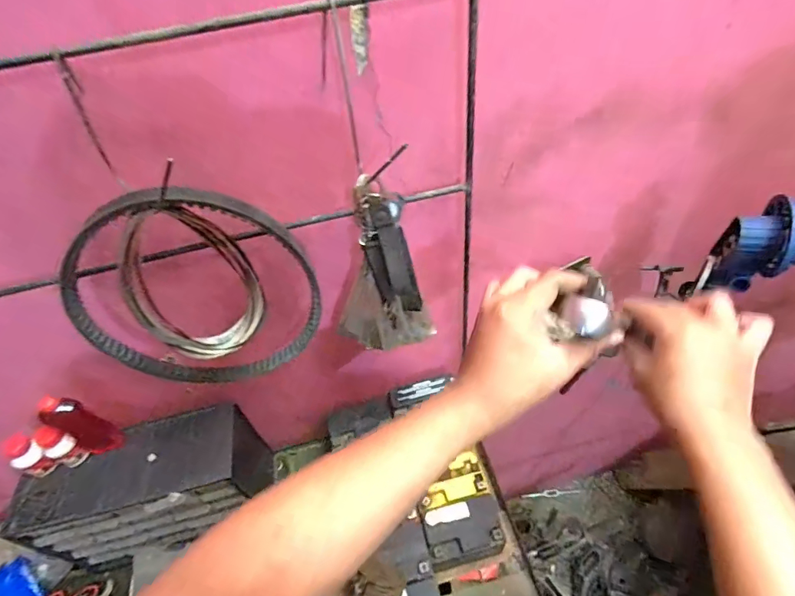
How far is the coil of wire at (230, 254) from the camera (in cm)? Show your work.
Opposite edges: (189, 208), (190, 358)
True size ≈ 15.7 cm
Apparent size = √((190 - 189)² + (358 - 208)²) = 150 px
Focal length ≈ 430 px
Distance from the camera = focal length · true size / apparent size = 430 · 15.7 / 150 = 45.0 cm
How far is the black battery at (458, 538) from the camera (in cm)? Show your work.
Opposite edges: (426, 544), (500, 522)
True size ≈ 11.7 cm
Apparent size = √((500 - 426)² + (544 - 522)²) = 77 px
Distance from the camera = focal length · true size / apparent size = 430 · 11.7 / 77 = 65.3 cm
